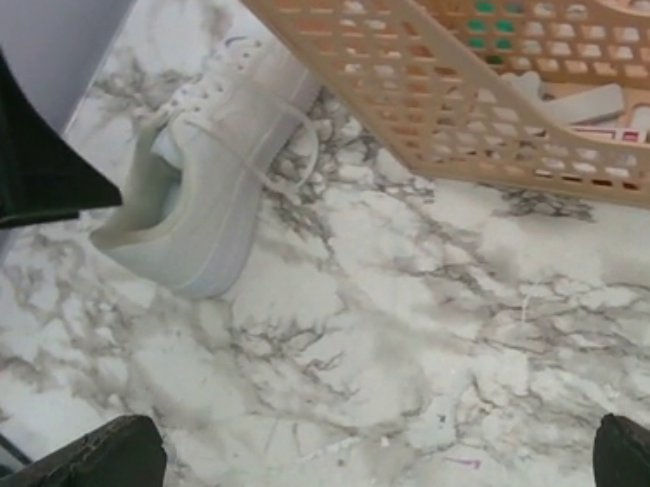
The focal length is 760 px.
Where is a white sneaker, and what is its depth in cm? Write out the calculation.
Pixel: (174, 234)
Edge pixels: (153, 121), (263, 188)
Size in pixels = sqrt((263 - 153)^2 + (188 - 121)^2) = 129 px
Actual size: about 10.0 cm
Depth = focal length * actual size / size in pixels = 760 * 10.0 / 129 = 58.9 cm
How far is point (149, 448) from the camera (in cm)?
14.3
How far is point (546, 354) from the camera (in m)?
0.50
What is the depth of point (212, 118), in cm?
55.3
